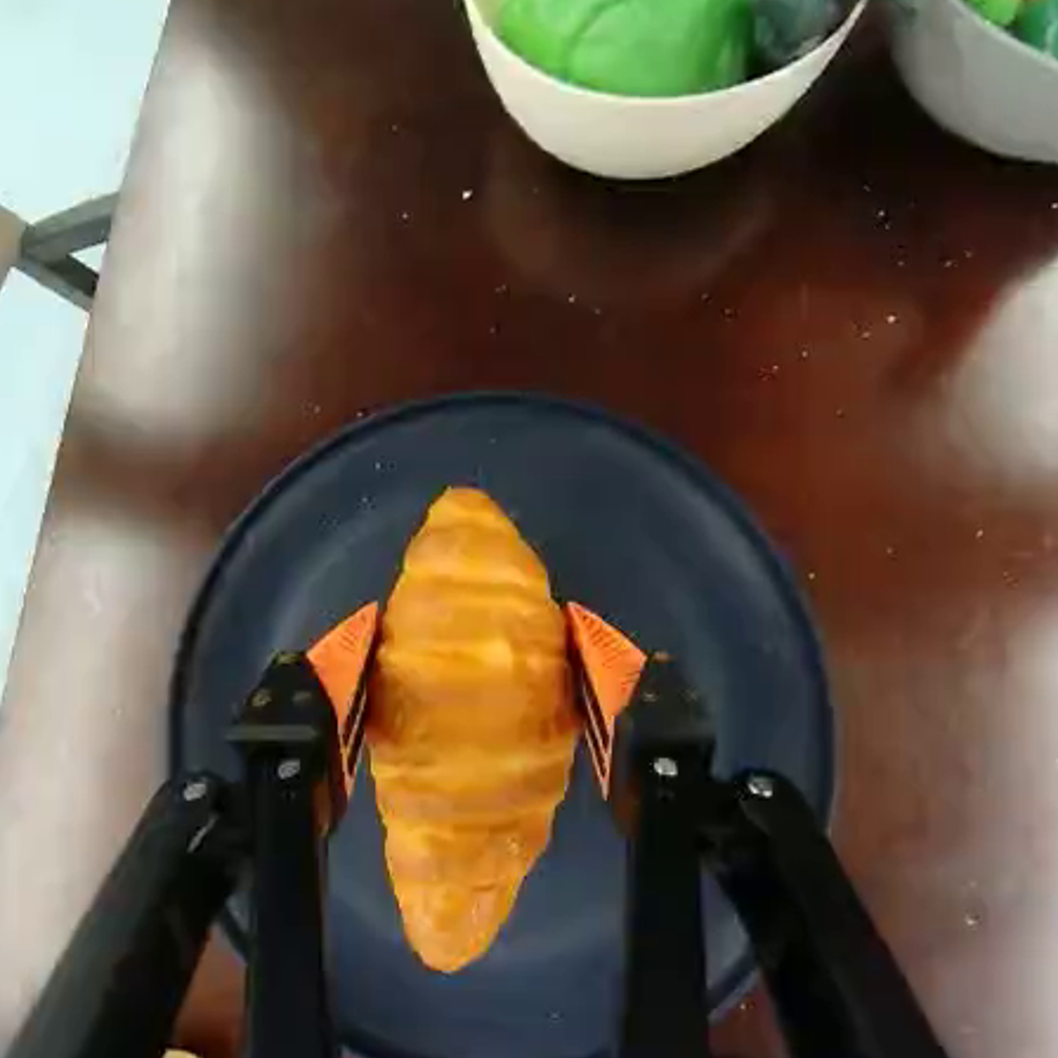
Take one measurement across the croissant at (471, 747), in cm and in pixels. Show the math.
Actual span ~ 14.3 cm
Opposite edges: (471, 490), (471, 959)
Span in the image = 959 - 490 = 469 px
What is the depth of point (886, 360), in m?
0.24
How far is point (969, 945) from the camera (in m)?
0.20
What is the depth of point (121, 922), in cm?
9.4
